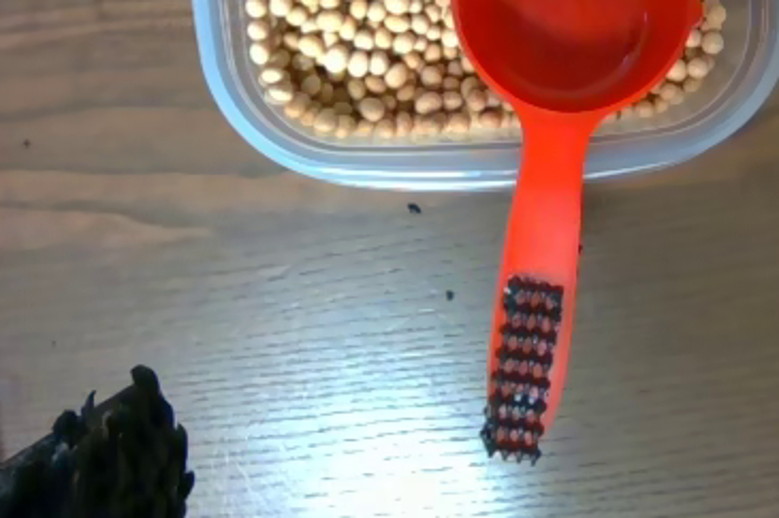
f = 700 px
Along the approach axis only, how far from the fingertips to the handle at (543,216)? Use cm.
The forward offset of the handle at (543,216) from the gripper's fingertips along the tool axis is 9.0 centimetres.
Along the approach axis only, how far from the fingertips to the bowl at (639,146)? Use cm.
The forward offset of the bowl at (639,146) from the gripper's fingertips along the tool axis is 11.1 centimetres.
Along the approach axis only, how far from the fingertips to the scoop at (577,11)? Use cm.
The forward offset of the scoop at (577,11) from the gripper's fingertips along the tool axis is 12.3 centimetres.
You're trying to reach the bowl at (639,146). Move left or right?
Aligning the TCP with the bowl at (639,146) requires a shift to the right.
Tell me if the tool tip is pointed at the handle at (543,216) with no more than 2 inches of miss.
yes
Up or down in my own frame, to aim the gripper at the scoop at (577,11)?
In the tool frame, pointing straight at the scoop at (577,11) requires the gripper to move up.
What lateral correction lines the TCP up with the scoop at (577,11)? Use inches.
The side-to-side move that centers the gripper on the scoop at (577,11) is 0.9 inches right.
